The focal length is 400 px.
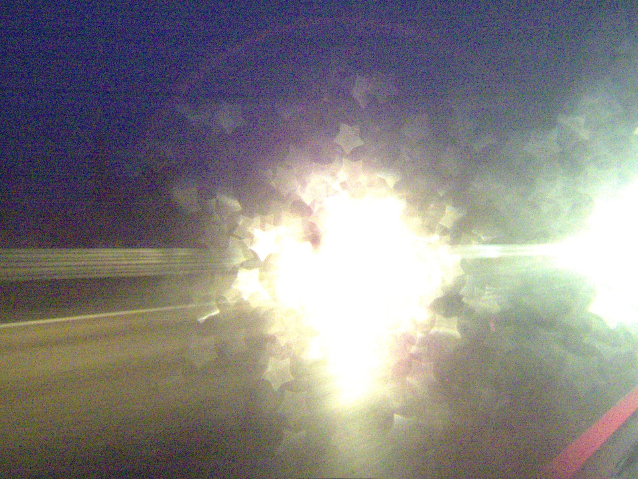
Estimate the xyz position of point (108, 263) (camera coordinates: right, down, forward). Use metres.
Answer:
(-5.52, 0.60, 10.69)

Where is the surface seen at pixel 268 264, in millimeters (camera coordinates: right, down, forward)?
(-1713, 832, 13599)

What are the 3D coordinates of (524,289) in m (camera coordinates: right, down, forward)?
(5.90, 1.37, 11.07)

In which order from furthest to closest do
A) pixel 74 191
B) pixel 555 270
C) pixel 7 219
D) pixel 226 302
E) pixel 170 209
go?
pixel 555 270
pixel 170 209
pixel 74 191
pixel 7 219
pixel 226 302

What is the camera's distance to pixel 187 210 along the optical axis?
16223mm

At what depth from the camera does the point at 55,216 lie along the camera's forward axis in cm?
1280

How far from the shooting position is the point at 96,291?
10.5m

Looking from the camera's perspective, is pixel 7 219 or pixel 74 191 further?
pixel 74 191

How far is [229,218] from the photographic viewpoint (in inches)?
642

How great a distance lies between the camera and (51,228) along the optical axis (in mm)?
12856

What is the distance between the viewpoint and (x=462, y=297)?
9611 mm

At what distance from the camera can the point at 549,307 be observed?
8.07 meters

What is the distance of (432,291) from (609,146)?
7777 mm

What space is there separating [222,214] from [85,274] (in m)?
7.16

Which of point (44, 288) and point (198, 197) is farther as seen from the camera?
point (198, 197)

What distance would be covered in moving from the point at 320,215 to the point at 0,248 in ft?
44.8

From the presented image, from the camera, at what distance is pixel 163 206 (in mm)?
15714

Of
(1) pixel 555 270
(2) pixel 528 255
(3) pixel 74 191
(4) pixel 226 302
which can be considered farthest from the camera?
(2) pixel 528 255

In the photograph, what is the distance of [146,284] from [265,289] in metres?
3.29

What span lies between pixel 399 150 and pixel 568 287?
1134 centimetres

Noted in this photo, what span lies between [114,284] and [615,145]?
11749 millimetres

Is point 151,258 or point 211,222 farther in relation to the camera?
point 211,222

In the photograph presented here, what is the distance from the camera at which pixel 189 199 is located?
15.8 m
